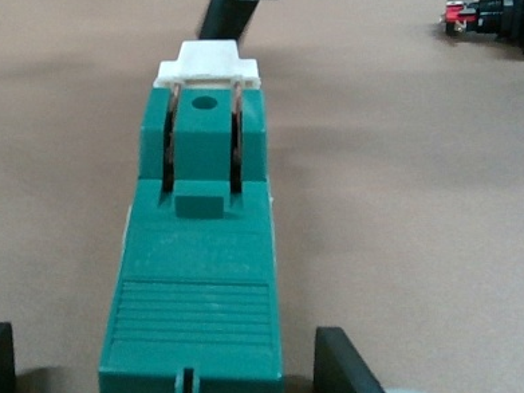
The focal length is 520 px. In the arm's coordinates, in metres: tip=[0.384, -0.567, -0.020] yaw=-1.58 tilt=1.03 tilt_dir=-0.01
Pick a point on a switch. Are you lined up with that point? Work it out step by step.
Switch: pixel (203, 235)
Where the gripper would land if it went straight down: (167, 356)
Offset right in the image ≈ 0.012 m
Offset up in the image ≈ 0.013 m
Image right, in the arm's axes = (cos(yaw), sin(yaw)) = (cos(-1.58), sin(-1.58)) = (-0.009, -1.000)
Image up, in the arm's axes = (-sin(yaw), cos(yaw)) = (1.000, -0.009)
Move = offset right · image right + offset up · image up = 0.012 · (-0.009, -1.000) + 0.013 · (1.000, -0.009) = (0.013, -0.012) m
Goal = tip + move = (0.384, -0.567) + (0.013, -0.012) = (0.397, -0.579) m
Distance to move = √(0.013² + (-0.012)²) = 0.018 m
Lined up (within 0.02 m)? 0.018 < 0.02, so yes
